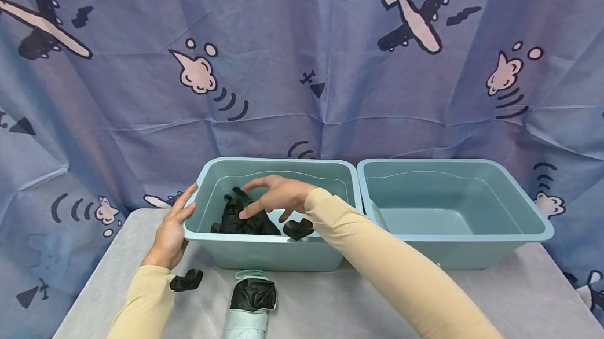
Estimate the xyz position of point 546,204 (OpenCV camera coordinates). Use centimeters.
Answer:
(55.9, 8.9, 61.5)

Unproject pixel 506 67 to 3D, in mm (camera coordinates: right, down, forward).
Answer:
(394, -217, 534)

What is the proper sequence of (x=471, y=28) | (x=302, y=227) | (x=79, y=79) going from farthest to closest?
(x=79, y=79) > (x=471, y=28) > (x=302, y=227)

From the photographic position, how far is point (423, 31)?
0.480 metres

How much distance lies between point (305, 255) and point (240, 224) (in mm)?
161

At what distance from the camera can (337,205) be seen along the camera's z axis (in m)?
0.360

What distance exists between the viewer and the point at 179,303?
0.536m

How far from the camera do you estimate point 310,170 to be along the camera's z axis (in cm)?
62.4

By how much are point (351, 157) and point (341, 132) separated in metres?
0.085

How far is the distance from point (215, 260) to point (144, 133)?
33.7cm

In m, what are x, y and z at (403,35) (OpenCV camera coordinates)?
(0.176, -0.256, 0.489)

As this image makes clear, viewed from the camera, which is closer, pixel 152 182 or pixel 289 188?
pixel 289 188

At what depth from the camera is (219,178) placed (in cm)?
62.6

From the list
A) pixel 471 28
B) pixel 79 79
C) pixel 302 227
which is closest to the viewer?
pixel 302 227

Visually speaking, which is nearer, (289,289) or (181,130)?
(289,289)

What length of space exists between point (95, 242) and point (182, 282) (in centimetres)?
32.0

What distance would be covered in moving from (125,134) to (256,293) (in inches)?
17.93

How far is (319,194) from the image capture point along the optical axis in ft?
1.247

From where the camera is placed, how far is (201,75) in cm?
53.5

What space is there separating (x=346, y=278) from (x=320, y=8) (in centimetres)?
54.3

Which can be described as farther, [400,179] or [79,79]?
[400,179]

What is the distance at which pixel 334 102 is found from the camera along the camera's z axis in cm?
53.4

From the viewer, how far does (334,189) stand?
0.631 meters
